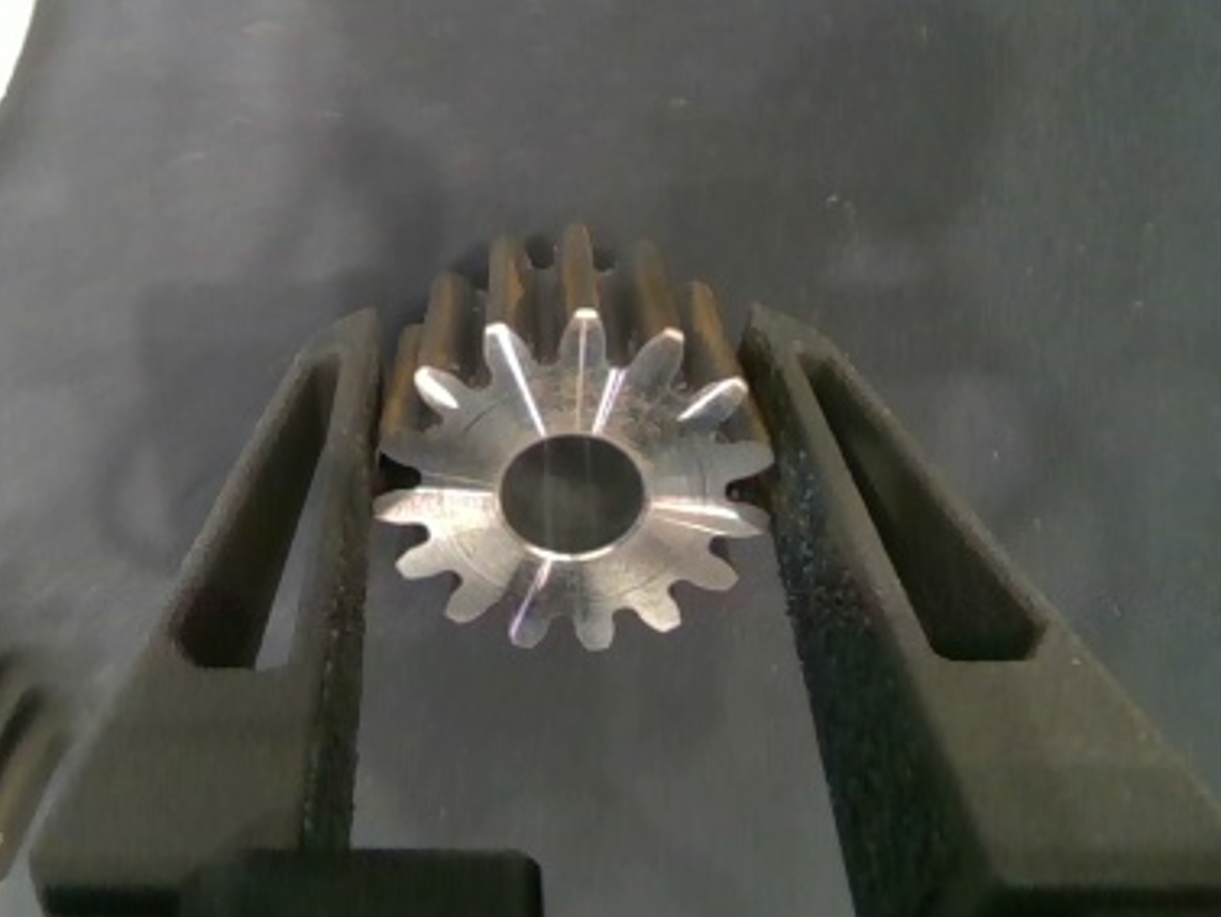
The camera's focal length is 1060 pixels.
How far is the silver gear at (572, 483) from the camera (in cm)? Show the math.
Real size ≈ 3.2 cm
Endpoints: (567, 612), (580, 311)
Size in the image = √((580 - 567)² + (612 - 311)²) = 301 px
Depth = focal length × real size / size in the image = 1060 × 3.2 / 301 = 11.3 cm
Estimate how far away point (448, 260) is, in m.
0.136
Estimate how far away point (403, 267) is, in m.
0.137
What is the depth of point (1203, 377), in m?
0.140
